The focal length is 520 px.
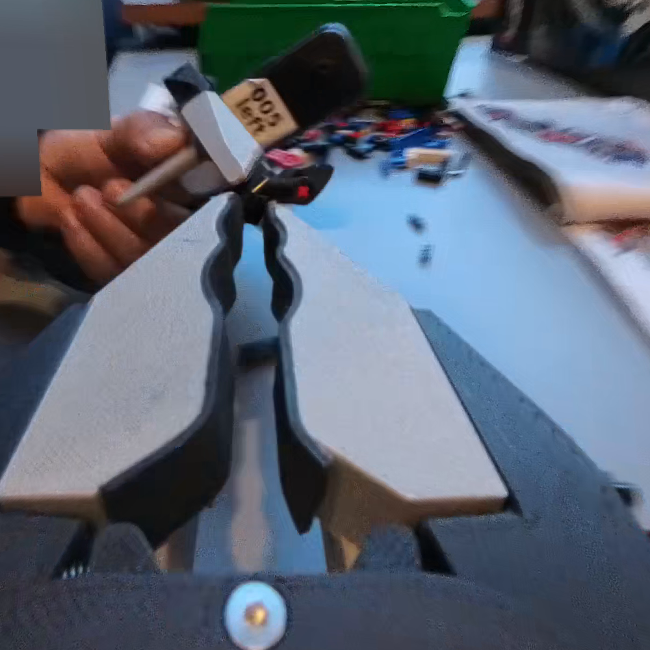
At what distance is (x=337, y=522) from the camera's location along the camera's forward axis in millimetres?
77

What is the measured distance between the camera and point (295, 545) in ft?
0.67

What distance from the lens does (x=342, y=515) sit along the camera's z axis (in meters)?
0.07

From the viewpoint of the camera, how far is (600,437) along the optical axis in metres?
0.26

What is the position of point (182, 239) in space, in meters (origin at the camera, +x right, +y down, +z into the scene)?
(-0.032, -0.019, 0.109)

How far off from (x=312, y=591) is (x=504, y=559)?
23mm

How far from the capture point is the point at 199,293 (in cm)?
9.6

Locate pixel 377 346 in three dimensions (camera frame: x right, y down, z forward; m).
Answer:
(0.008, 0.003, 0.090)

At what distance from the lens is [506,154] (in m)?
0.46

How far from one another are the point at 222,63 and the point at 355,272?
0.54m

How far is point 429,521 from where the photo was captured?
0.07 metres

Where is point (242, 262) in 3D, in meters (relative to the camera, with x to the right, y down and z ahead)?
(-0.056, -0.043, 0.333)

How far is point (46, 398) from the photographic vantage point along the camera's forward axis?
2.91 inches

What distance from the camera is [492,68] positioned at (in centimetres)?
71.2
